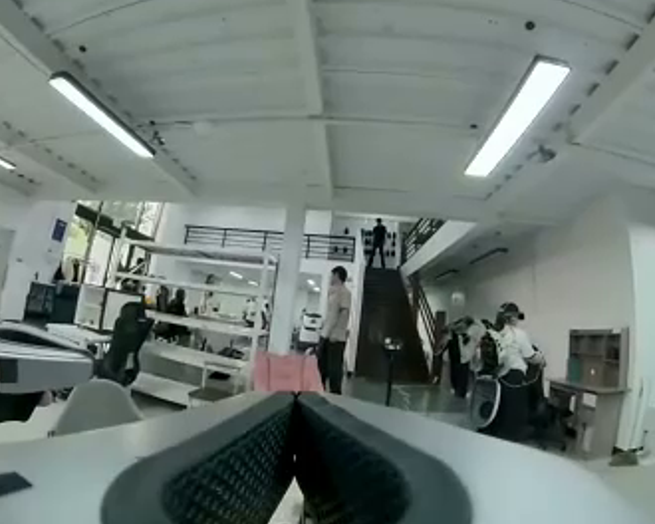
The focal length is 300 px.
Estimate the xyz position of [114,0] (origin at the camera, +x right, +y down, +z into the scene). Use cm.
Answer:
(-127.6, -161.4, 121.5)

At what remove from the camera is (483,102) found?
2.00 meters

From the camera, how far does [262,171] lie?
350.0 centimetres

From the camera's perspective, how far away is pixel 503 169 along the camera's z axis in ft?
9.39

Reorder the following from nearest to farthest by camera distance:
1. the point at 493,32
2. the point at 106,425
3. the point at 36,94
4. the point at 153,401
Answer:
the point at 106,425, the point at 493,32, the point at 36,94, the point at 153,401

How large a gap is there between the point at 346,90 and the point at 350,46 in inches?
16.30

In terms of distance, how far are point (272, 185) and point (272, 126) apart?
4.068 feet

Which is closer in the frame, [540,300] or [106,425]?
[106,425]

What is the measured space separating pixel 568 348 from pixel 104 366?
17.178 feet

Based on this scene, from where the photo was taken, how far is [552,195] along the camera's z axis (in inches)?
122.18

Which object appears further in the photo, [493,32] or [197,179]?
[197,179]

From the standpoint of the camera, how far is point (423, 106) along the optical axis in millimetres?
2151

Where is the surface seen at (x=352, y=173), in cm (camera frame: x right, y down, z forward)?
(29.2, -100.4, 336.7)

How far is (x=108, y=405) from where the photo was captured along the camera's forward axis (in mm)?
1163

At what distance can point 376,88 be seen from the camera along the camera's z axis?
201.9 centimetres

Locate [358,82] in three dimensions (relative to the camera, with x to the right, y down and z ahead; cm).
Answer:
(24.1, -128.3, 197.4)

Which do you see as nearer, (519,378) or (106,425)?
(106,425)

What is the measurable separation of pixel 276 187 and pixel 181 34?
2.30m

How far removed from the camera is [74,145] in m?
3.00

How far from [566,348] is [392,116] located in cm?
350.9

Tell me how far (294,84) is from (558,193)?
3.11m

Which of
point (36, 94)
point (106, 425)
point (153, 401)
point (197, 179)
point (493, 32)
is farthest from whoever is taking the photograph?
point (197, 179)

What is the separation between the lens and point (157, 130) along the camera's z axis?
2.68 metres
